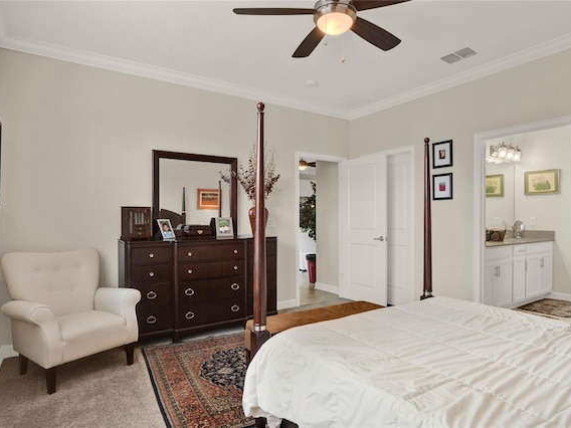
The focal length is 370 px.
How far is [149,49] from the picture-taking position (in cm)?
345

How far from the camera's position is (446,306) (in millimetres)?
2298

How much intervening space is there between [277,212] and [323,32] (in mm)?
2640

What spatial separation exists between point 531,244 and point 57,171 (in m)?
5.75

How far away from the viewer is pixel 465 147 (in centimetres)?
401

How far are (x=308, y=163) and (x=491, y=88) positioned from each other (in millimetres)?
3985

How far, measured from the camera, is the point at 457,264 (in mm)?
4072

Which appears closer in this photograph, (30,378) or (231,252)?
(30,378)

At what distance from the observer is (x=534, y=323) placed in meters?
1.93

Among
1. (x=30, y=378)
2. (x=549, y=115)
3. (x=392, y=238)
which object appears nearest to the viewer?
(x=30, y=378)

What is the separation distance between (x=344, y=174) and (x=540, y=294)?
3.26 metres

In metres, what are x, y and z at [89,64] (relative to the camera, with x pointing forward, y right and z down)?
(3.61, -1.89, -1.45)

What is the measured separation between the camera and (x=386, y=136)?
4.92 m

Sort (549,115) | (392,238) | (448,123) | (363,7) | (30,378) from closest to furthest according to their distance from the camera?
(363,7)
(30,378)
(549,115)
(448,123)
(392,238)

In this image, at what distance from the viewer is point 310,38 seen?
2.56 meters

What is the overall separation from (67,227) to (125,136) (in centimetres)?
105

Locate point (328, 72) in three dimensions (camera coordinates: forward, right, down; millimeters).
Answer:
(3968, 468, -1537)

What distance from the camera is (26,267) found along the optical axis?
3.03 m

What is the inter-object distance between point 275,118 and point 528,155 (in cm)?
402

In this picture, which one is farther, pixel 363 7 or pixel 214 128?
pixel 214 128

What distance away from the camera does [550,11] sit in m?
2.74

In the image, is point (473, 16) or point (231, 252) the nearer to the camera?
point (473, 16)

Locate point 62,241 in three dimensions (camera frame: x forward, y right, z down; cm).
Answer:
(346, -207, 26)
